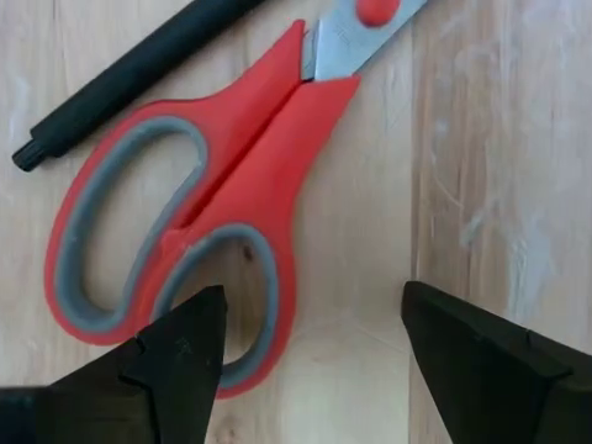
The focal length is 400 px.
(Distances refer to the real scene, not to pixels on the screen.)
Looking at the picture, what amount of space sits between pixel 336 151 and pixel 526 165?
4.8cm

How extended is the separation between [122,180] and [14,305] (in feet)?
0.16

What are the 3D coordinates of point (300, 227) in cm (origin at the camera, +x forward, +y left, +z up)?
(10.6, -0.1, -0.2)

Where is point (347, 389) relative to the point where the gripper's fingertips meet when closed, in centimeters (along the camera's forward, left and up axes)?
(0.1, -1.0, -2.6)

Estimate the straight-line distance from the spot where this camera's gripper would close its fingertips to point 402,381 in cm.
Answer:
3.4

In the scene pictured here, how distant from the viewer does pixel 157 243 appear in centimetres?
9.8

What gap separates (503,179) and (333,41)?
0.181ft

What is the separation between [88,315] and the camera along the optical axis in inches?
4.07

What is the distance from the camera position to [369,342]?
0.11 meters

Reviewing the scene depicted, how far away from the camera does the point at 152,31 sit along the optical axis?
0.10 metres

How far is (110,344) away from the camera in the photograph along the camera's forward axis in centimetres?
11.0

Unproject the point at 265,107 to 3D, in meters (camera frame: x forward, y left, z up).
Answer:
(0.095, 0.007, 0.027)

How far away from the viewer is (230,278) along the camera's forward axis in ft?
0.35

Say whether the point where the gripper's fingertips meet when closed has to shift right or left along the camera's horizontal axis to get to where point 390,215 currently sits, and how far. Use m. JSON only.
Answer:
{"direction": "right", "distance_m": 0.020}

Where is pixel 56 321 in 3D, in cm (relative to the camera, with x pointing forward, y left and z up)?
(11.1, 6.9, -2.9)

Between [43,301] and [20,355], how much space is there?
0.062 feet

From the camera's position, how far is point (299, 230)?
106 mm

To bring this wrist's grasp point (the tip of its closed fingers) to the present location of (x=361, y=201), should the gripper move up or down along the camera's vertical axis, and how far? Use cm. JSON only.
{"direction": "up", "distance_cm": 2.6}

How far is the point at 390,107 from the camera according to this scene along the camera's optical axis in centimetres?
10.3

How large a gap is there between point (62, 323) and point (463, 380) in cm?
9.8

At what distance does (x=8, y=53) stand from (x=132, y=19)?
0.04 m

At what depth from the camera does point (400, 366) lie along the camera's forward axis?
11.0cm
